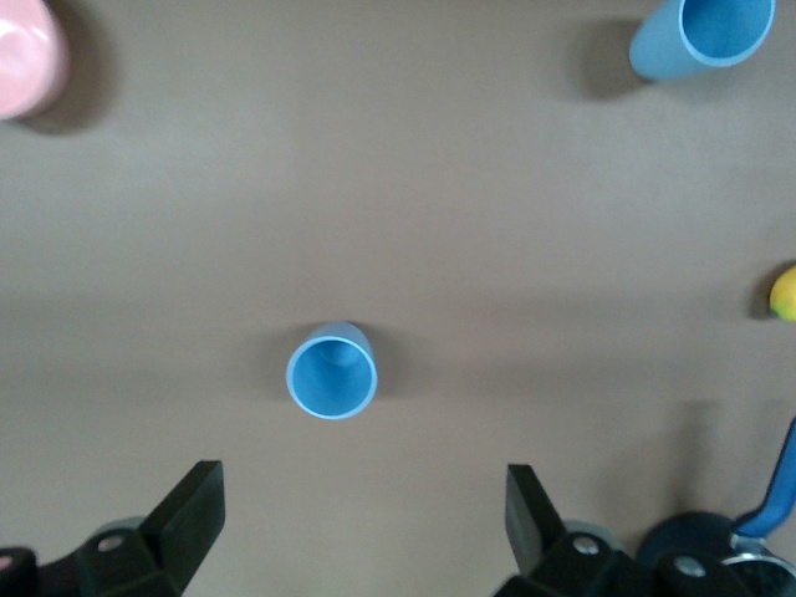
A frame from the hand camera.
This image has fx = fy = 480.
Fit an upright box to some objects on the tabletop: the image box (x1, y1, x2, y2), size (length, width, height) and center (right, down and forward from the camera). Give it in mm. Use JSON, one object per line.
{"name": "blue cup", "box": [286, 322, 378, 419], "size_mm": [83, 76, 104], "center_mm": [-62, 59, 479]}

